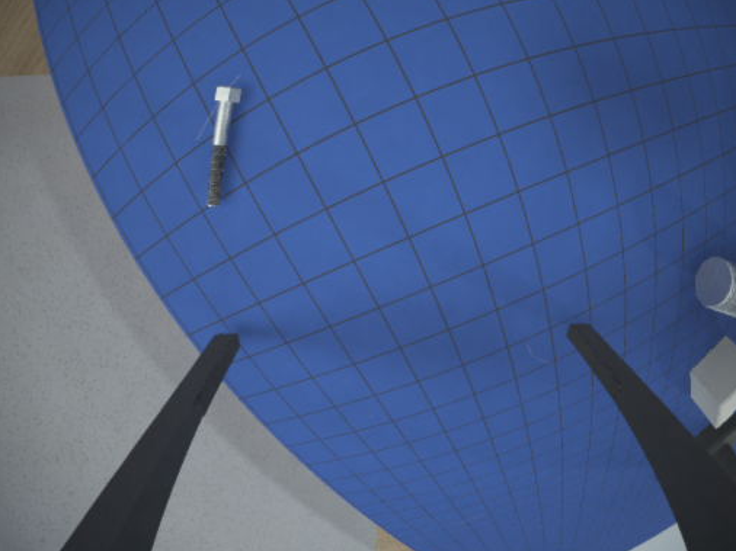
The distance between the lens and pixel (60, 432) is 19.1 cm.
The bolt at (220, 140) has a depth from the camera of 7.2 cm.
The z-distance from the camera to the cube at (714, 381) is 9.3 cm.
distance from pixel (114, 211) to the bolt at (220, 140) is roughly 5.0 cm
